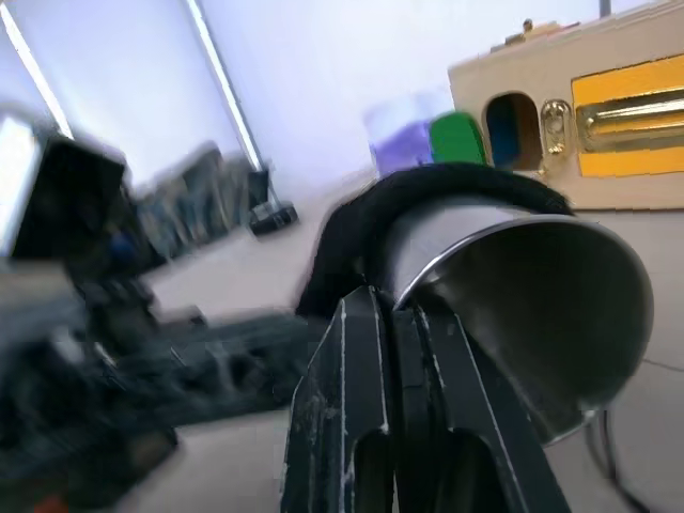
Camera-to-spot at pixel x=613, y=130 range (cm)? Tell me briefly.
About 28.6 centimeters.
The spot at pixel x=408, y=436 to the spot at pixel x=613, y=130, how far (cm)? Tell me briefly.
approx 30.7 centimeters
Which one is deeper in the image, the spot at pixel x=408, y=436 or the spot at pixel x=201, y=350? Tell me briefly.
The spot at pixel x=201, y=350 lies farther out.
